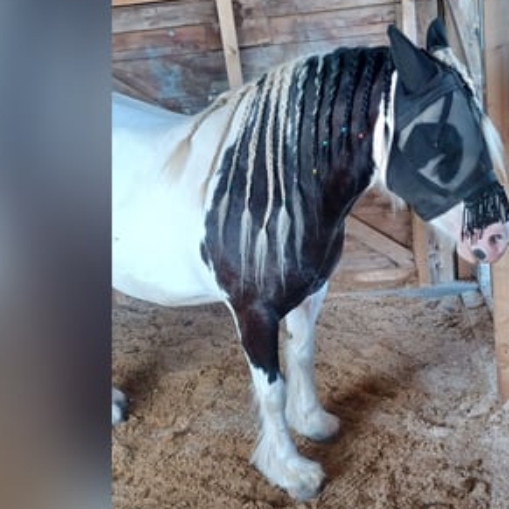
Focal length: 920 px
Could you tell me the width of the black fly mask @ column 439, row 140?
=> 0.30 meters
